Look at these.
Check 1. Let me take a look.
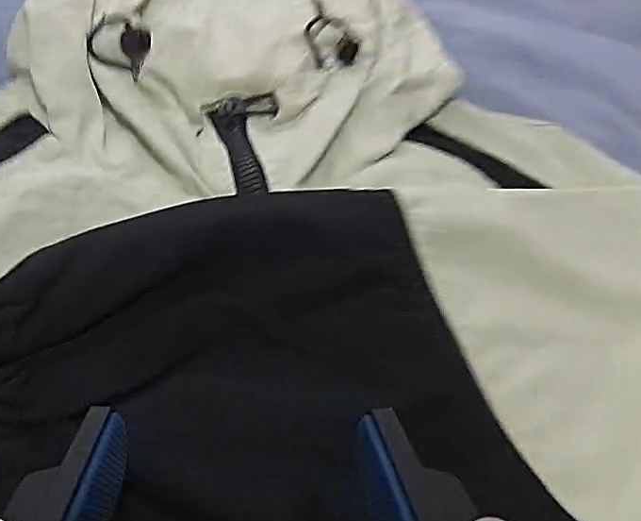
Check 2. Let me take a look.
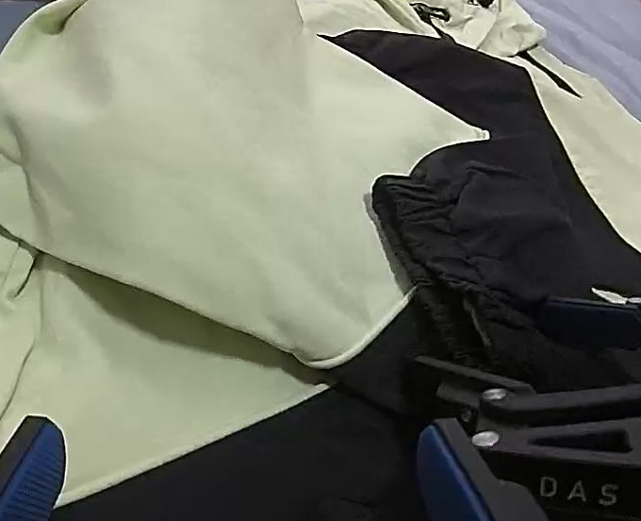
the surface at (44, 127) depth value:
19 cm
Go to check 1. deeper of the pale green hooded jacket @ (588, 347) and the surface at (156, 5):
the surface at (156, 5)
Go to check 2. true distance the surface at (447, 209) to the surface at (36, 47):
20 cm
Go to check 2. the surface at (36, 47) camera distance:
22 cm
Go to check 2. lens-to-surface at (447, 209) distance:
27 cm
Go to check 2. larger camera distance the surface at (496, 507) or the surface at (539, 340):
the surface at (539, 340)
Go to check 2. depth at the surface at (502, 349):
23 cm
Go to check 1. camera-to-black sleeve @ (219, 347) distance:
21 cm
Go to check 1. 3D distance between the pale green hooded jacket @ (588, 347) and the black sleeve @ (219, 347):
17 cm
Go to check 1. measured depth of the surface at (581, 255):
29 cm
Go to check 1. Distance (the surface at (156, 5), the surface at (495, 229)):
25 cm
